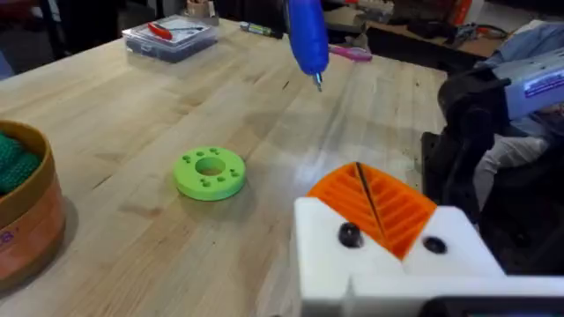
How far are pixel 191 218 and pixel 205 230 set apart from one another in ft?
0.075

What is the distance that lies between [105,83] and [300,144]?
371mm

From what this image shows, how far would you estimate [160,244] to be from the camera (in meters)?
0.327

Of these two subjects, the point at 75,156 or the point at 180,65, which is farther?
the point at 180,65

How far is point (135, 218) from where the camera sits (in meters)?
0.348

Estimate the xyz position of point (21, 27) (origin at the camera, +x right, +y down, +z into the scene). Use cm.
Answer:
(-234.1, -121.8, 291.3)

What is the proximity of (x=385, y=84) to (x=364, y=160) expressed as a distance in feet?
1.094

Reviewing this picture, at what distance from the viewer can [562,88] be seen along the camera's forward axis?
35.5 centimetres

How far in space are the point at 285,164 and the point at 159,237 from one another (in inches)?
7.80

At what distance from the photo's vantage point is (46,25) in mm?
2298

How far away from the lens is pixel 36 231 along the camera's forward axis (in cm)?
26.1

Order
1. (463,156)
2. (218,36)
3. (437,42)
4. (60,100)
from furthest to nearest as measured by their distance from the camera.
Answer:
(437,42), (218,36), (60,100), (463,156)

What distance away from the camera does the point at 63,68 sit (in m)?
0.602

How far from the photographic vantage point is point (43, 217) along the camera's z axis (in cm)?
26.5

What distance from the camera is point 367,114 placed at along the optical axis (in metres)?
0.618

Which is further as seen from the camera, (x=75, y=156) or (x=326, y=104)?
(x=326, y=104)

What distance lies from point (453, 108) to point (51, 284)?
1.480ft

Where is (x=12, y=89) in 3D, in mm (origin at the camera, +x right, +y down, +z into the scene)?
(-434, -118, 522)

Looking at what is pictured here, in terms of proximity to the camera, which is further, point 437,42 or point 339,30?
point 437,42

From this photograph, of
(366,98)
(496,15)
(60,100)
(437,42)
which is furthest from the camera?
(496,15)

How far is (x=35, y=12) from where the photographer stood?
9.574ft

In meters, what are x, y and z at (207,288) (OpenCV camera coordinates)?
(-0.066, 0.117, 0.296)

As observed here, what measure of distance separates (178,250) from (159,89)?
1.185 feet
